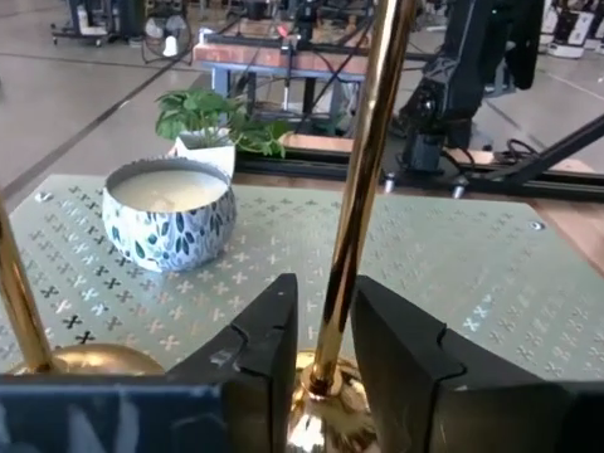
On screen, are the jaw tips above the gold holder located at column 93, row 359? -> yes
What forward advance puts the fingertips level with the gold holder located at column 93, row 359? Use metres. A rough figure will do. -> 0.01
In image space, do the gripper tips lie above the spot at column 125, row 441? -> yes
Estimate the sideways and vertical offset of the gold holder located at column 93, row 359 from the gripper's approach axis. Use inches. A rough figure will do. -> 3 left / 1 down
